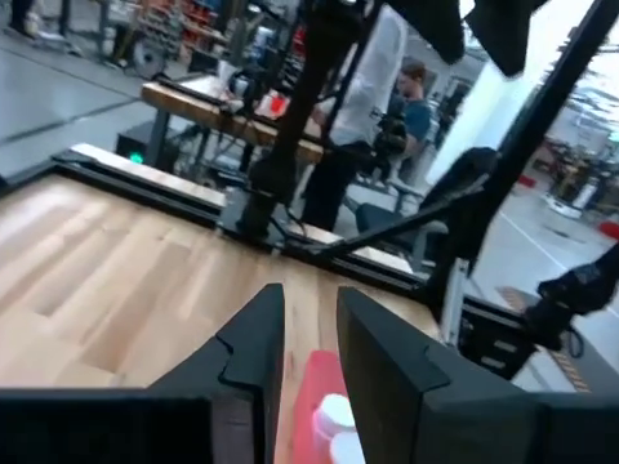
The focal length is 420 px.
Range to the surface at (x=515, y=319)? A rough figure will do.
862 mm

How far is the surface at (x=90, y=239) from where the picture was taken? A rough figure will do.
577 mm

Work out whether the surface at (x=556, y=231) or the surface at (x=529, y=141) is the more distant one.
the surface at (x=556, y=231)

Is it the surface at (x=13, y=255) or the surface at (x=582, y=145) that's closer to the camera?
the surface at (x=13, y=255)

Let me know the depth of the surface at (x=132, y=83). A rough figure will do.
4996 mm

